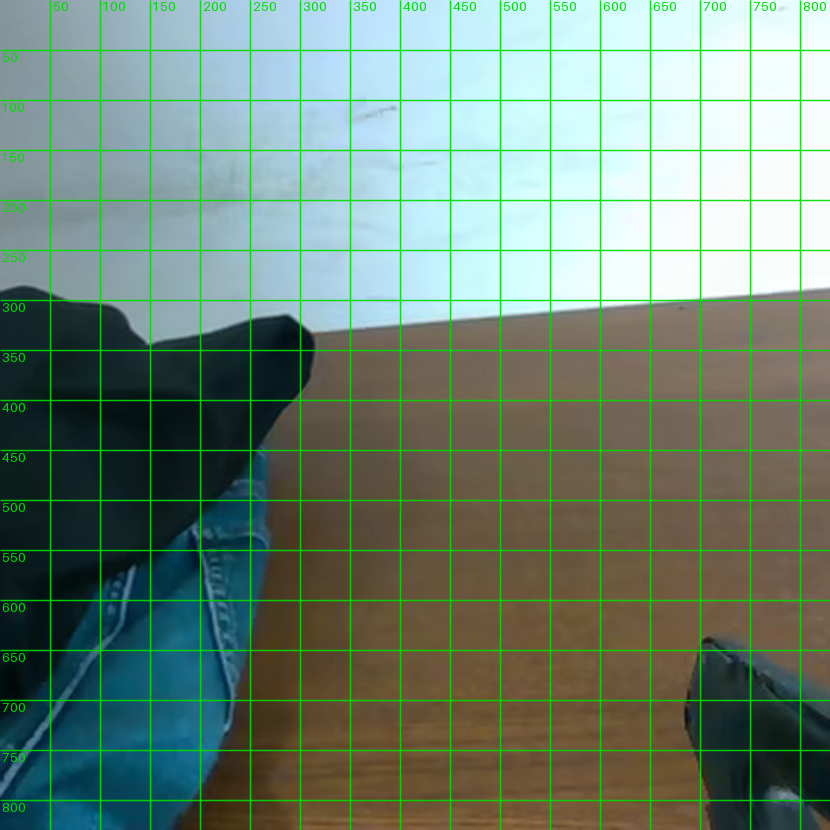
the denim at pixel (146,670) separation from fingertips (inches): 8.1
